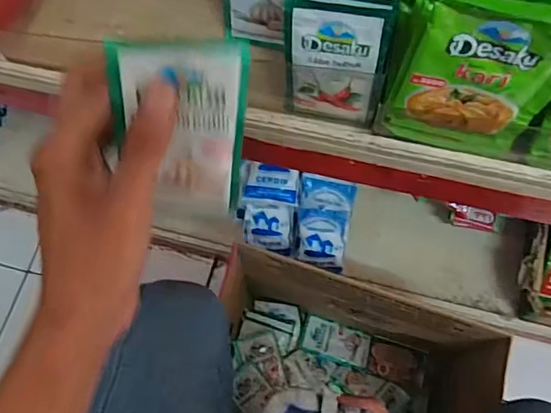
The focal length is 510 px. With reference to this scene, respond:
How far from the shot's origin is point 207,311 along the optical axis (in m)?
0.487

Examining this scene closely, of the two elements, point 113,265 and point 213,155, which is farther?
point 213,155

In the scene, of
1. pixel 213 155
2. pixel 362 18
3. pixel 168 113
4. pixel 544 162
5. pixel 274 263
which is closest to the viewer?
pixel 168 113

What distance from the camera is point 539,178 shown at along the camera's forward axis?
35.8cm

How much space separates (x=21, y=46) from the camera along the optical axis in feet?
1.350

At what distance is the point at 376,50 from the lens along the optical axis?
31.5cm

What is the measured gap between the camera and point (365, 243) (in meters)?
0.798

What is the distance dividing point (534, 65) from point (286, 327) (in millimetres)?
582

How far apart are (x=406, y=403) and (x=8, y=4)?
0.697m

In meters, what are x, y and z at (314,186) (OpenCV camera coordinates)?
(0.057, -0.030, 0.742)

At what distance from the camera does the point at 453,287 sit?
2.511ft

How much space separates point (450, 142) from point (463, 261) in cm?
45.5

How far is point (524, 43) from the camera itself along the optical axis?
27.2 cm

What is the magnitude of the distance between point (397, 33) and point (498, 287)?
0.558 metres

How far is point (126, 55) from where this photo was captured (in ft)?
0.746

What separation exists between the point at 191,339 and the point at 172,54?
0.286 meters

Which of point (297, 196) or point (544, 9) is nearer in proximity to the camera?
point (544, 9)

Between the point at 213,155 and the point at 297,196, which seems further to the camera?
the point at 297,196

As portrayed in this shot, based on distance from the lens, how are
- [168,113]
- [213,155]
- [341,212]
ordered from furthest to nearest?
[341,212], [213,155], [168,113]

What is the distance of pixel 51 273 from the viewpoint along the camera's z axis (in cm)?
24.5

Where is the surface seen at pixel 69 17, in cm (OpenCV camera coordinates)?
(-17.7, -16.2, 43.7)

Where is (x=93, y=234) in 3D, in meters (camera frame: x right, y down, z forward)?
(-0.086, 0.013, 0.240)

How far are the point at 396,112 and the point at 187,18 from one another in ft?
0.668
